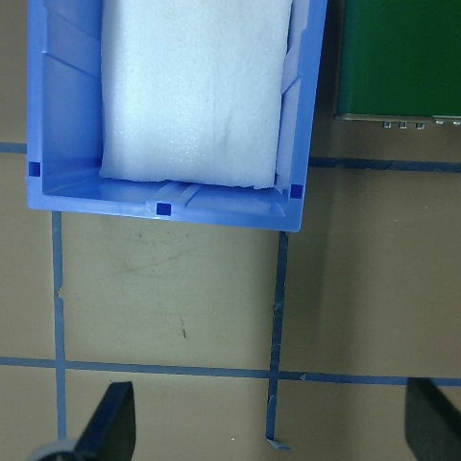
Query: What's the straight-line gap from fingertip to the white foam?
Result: 12.7in
